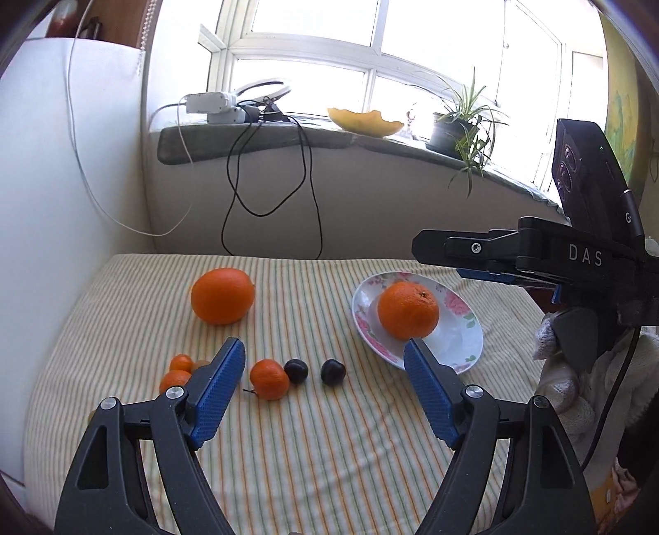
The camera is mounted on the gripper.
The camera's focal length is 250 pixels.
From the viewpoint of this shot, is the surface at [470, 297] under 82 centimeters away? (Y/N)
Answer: Y.
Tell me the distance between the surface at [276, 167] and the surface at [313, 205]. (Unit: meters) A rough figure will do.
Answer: 0.12
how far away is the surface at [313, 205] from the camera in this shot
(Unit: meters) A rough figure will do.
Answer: 0.55
